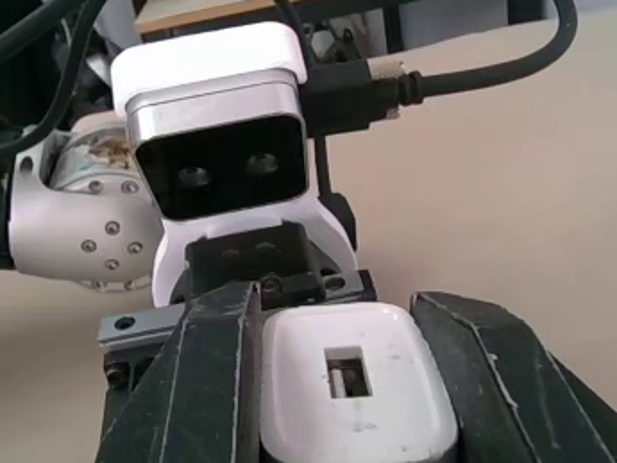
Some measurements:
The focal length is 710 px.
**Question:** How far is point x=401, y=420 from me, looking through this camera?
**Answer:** In this image, the depth of point x=401, y=420 is roughly 7.7 cm.

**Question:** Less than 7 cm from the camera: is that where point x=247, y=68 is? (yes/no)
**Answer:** no

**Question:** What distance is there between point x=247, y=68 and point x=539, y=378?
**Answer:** The segment joining point x=247, y=68 and point x=539, y=378 has a length of 12.4 cm.

